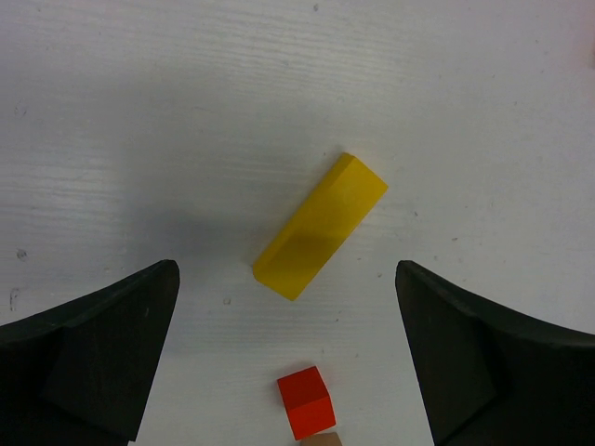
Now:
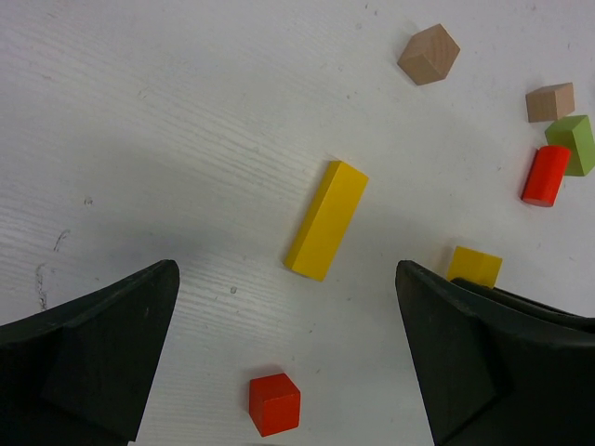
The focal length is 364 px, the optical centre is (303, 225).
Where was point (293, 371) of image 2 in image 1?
[324, 363]
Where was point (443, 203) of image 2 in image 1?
[505, 119]
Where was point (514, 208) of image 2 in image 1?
out of view
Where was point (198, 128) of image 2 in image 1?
[112, 129]
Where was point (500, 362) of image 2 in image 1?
on the gripper
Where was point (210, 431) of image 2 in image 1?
[249, 428]
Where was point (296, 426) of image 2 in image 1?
[332, 424]
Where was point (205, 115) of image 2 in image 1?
[115, 109]
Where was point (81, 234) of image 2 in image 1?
[32, 288]
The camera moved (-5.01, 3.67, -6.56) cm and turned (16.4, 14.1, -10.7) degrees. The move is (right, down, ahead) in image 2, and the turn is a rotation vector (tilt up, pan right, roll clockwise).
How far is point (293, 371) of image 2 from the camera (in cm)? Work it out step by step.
Match in image 1: (324, 363)
Lens distortion: small
With the camera's turn undone = (324, 363) rotated by (-16.4, -14.1, 10.7) degrees = (186, 500)
Disparity in y = 500 - 371 = 129 px
Pixels from centre = 500 - 225 = 275 px
Depth = (focal length * move down - pixels from centre * move ahead) / disparity = (364 * 3.67 - 275 * (-6.56)) / 129 = (1335.88 - (-1804)) / 129 = 3139.88 / 129 = 24.3 cm
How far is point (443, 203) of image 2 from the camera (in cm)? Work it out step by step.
Match in image 1: (505, 119)
Lens distortion: small
With the camera's turn undone = (505, 119) rotated by (-16.4, -14.1, 10.7) degrees = (401, 257)
Disparity in y = 257 - 203 = 54 px
Pixels from centre = 257 - 225 = 32 px
Depth = (focal length * move down - pixels from centre * move ahead) / disparity = (364 * 3.67 - 32 * (-6.56)) / 54 = (1335.88 - (-209.92)) / 54 = 1545.8 / 54 = 28.6 cm
